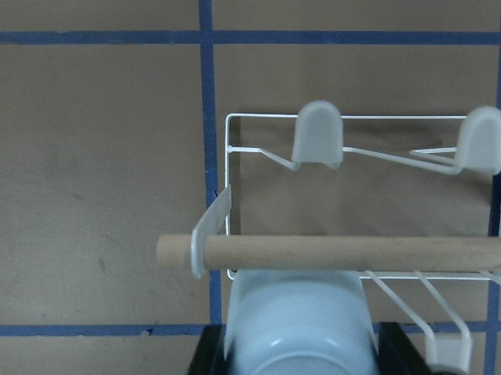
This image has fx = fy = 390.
camera depth of the wooden rod = 15 centimeters
gripper aim correction toward the wooden rod = Right: 3 centimeters, then up: 4 centimeters
